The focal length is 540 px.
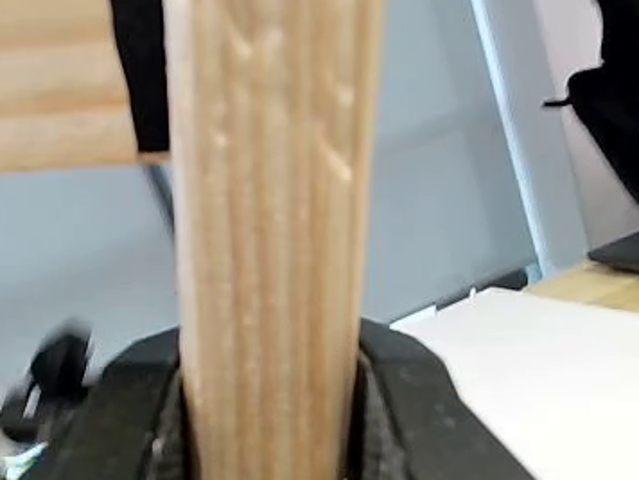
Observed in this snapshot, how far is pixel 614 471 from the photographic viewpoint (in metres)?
0.346

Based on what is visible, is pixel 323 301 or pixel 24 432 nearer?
pixel 323 301

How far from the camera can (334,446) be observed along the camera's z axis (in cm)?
7.4

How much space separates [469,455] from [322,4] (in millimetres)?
54

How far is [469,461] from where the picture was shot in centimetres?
6.0

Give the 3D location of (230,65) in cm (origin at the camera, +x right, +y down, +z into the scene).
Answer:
(-1.1, -2.0, 6.6)

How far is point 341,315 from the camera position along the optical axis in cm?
7.1

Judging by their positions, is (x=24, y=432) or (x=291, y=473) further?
(x=24, y=432)

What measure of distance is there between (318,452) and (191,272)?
1.20 inches

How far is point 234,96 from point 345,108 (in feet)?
0.044

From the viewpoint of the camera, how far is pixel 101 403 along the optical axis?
0.217ft

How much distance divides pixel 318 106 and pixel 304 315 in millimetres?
26

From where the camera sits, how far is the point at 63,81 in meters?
0.078

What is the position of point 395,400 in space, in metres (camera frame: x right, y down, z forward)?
(0.010, 0.020, 0.067)

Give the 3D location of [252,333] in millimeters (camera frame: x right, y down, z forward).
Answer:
(-9, 12, 70)

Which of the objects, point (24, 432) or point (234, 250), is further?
point (24, 432)

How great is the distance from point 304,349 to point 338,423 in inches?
0.49

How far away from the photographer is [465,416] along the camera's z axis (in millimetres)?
66

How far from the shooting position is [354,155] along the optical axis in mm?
69

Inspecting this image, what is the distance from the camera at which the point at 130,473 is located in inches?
2.21

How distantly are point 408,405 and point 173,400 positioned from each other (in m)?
0.030
